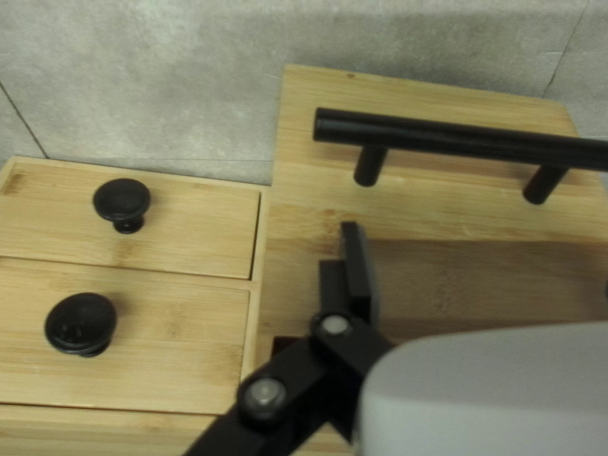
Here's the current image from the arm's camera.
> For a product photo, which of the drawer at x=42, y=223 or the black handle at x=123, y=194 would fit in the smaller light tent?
the black handle
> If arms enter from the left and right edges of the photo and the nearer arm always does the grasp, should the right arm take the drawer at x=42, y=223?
no
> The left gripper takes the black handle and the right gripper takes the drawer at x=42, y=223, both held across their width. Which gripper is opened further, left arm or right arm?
right arm
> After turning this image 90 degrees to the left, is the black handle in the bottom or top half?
bottom
